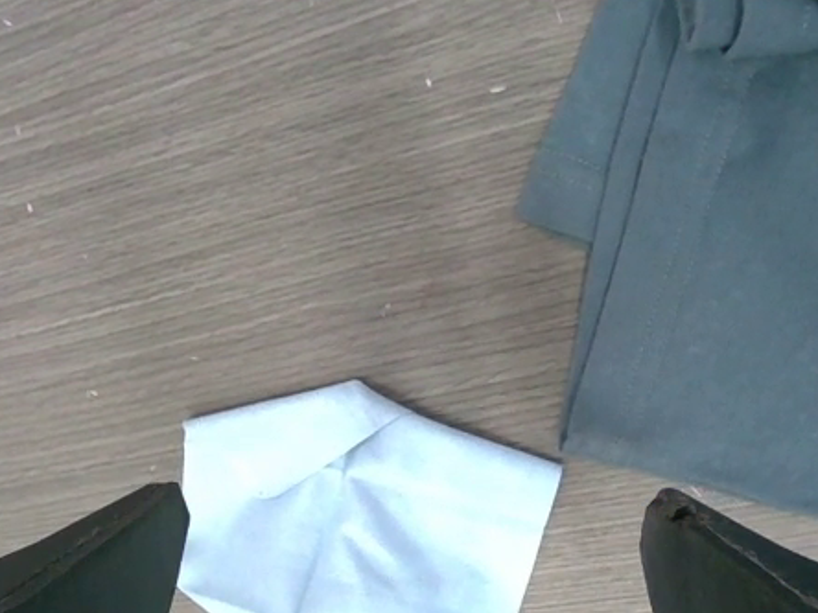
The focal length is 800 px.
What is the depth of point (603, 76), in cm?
23.2
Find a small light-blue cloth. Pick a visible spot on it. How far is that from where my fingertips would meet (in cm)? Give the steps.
Where the fingertips would meet: pixel (405, 506), depth ≈ 14.9 cm
Small light-blue cloth: pixel (369, 514), depth ≈ 27.1 cm
Forward = object depth - fingertip depth = 27.1 - 14.9 = 12.2 cm
Right of the fingertips ≈ -1.5 cm
Down from the fingertips ≈ 1.8 cm
Distance = √(forward² + right² + down²) = √(12.2² + (-1.5)² + 1.8²) = 12.4 cm
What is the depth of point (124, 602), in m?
0.12
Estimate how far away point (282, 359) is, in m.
0.27
